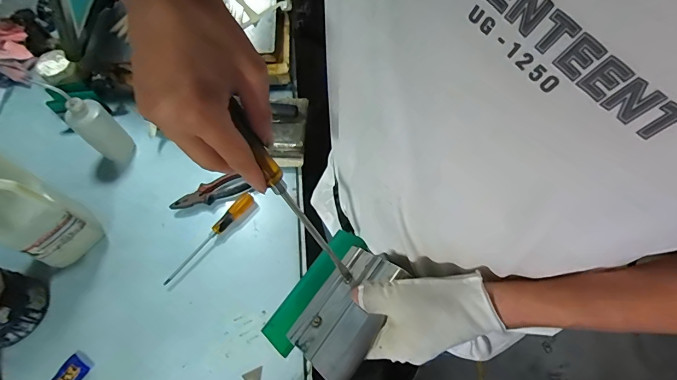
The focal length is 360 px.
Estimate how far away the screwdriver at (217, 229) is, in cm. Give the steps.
Edge pixels: (163, 283), (255, 202)
Physical size parallel to the image plane ≈ 25.8 cm
Size in pixels = √((255 - 163)² + (283 - 202)²) = 123 px
Distance from the camera = focal length × physical size / size in pixels = 360 × 25.8 / 123 = 75.5 cm
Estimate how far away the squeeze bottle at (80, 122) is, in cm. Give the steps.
Edge pixels: (35, 79), (120, 165)
Physical size parallel to the image plane ≈ 26.7 cm
Size in pixels = √((120 - 35)² + (165 - 79)²) = 121 px
Distance from the camera = focal length × physical size / size in pixels = 360 × 26.7 / 121 = 79.4 cm
